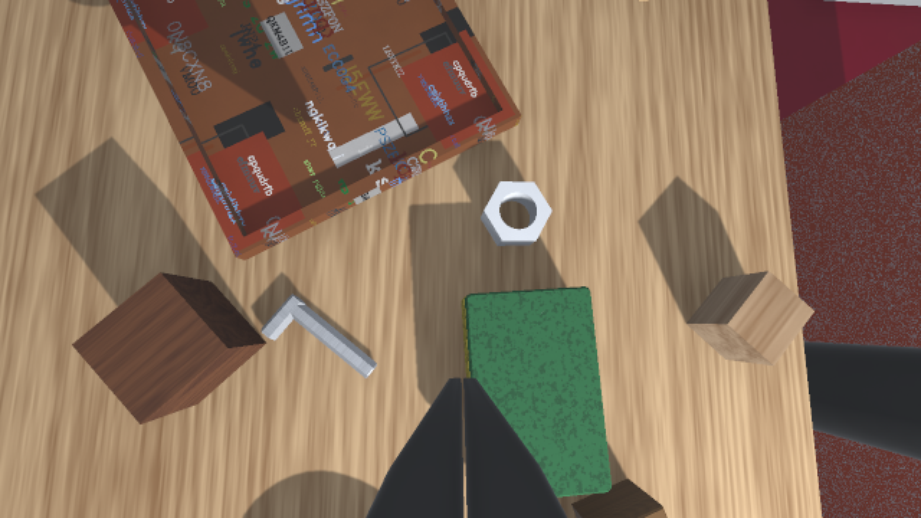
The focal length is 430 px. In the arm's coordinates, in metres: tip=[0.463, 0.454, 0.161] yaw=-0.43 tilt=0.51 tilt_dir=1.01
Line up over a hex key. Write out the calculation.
Hex key: at (318, 331)
Going straight down, the gripper lands at: (451, 363)
Error right in the picture ≈ -0.069 m
Error up in the picture ≈ 0.019 m
Picture right, in the arm's axes = (cos(yaw), sin(yaw)) = (cos(-0.43), sin(-0.43)) = (0.909, -0.417)
Picture up, in the arm's axes = (-sin(yaw), cos(yaw)) = (0.417, 0.909)
Move = error right × picture right + error up × picture up = -0.069 × (0.909, -0.417) + 0.019 × (0.417, 0.909) = (-0.055, 0.046) m
Target = tip + move = (0.463, 0.454) + (-0.055, 0.046) = (0.408, 0.500) m
Distance to move = √((-0.055)² + 0.046²) = 0.072 m
Lined up before the move (within 0.02 m)? 0.072 ≥ 0.02, so no
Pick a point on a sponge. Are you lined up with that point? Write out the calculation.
Sponge: at (543, 379)
Going straight down, the gripper lands at: (451, 363)
Error right in the picture ≈ 0.042 m
Error up in the picture ≈ -0.005 m
Picture right, in the arm's axes = (cos(yaw), sin(yaw)) = (cos(-0.43), sin(-0.43)) = (0.909, -0.417)
Picture up, in the arm's axes = (-sin(yaw), cos(yaw)) = (0.417, 0.909)
Move = error right × picture right + error up × picture up = 0.042 × (0.909, -0.417) + (-0.005) × (0.417, 0.909) = (0.036, -0.022) m
Target = tip + move = (0.463, 0.454) + (0.036, -0.022) = (0.499, 0.432) m
Distance to move = √(0.036² + (-0.022)²) = 0.042 m
Lined up (within 0.02 m)? 0.042 ≥ 0.02, so no
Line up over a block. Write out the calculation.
Block: at (169, 346)
Going straight down, the gripper lands at: (451, 363)
Error right in the picture ≈ -0.122 m
Error up in the picture ≈ 0.016 m
Picture right, in the arm's axes = (cos(yaw), sin(yaw)) = (cos(-0.43), sin(-0.43)) = (0.909, -0.417)
Picture up, in the arm's axes = (-sin(yaw), cos(yaw)) = (0.417, 0.909)
Move = error right × picture right + error up × picture up = -0.122 × (0.909, -0.417) + 0.016 × (0.417, 0.909) = (-0.104, 0.065) m
Target = tip + move = (0.463, 0.454) + (-0.104, 0.065) = (0.359, 0.519) m
Distance to move = √((-0.104)² + 0.065²) = 0.123 m
Lined up before the move (within 0.02 m)? 0.123 ≥ 0.02, so no
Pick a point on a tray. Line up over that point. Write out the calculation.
Tray: at (312, 101)
Going straight down, the gripper lands at: (451, 363)
Error right in the picture ≈ -0.076 m
Error up in the picture ≈ 0.149 m
Picture right, in the arm's axes = (cos(yaw), sin(yaw)) = (cos(-0.43), sin(-0.43)) = (0.909, -0.417)
Picture up, in the arm's axes = (-sin(yaw), cos(yaw)) = (0.417, 0.909)
Move = error right × picture right + error up × picture up = -0.076 × (0.909, -0.417) + 0.149 × (0.417, 0.909) = (-0.007, 0.167) m
Target = tip + move = (0.463, 0.454) + (-0.007, 0.167) = (0.456, 0.621) m
Distance to move = √((-0.007)² + 0.167²) = 0.167 m
Lined up before the move (within 0.02 m)? 0.167 ≥ 0.02, so no
